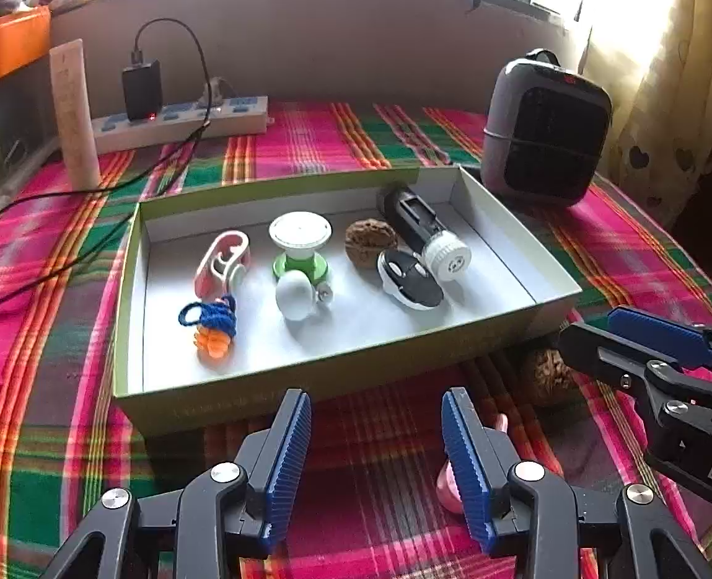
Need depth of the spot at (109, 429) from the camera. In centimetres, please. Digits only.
14.5
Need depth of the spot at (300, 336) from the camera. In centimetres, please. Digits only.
19.7
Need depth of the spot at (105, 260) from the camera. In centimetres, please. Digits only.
22.8
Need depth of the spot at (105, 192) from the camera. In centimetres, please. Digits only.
29.2
